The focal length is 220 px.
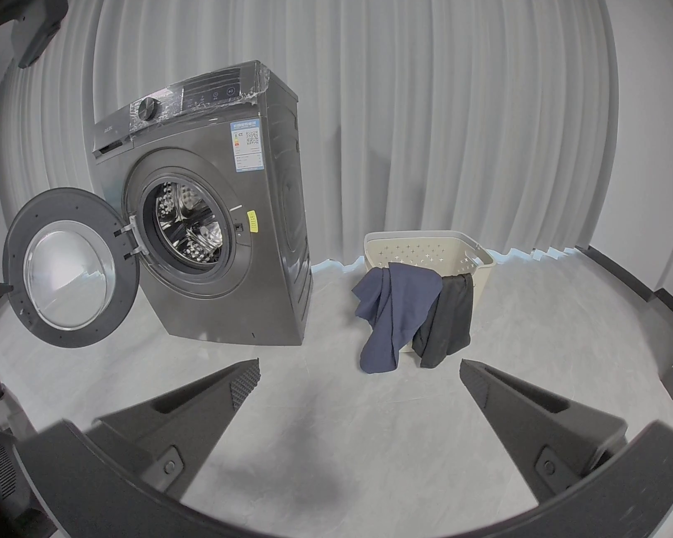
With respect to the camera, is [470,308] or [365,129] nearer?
[470,308]

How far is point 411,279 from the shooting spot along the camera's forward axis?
499 millimetres

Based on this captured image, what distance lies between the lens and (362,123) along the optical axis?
0.852 metres

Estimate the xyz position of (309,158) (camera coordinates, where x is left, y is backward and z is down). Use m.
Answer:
(0.131, -0.920, -0.508)

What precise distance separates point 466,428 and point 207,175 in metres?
0.941

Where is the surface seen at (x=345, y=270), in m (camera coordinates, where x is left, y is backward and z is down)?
(-0.050, -1.191, 0.006)

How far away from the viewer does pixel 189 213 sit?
0.809 m

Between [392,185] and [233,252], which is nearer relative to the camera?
[233,252]

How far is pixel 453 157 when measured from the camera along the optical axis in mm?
882

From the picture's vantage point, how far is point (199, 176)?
1.474ft

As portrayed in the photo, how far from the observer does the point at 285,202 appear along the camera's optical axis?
22.73 inches

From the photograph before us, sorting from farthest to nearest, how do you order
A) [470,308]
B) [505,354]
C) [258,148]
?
1. [505,354]
2. [470,308]
3. [258,148]

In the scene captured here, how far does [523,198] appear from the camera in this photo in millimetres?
930

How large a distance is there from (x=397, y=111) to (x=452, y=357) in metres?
1.005

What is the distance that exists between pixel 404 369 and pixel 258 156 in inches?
28.92

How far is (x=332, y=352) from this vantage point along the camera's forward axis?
29.10 inches

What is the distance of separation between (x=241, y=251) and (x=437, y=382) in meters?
0.700

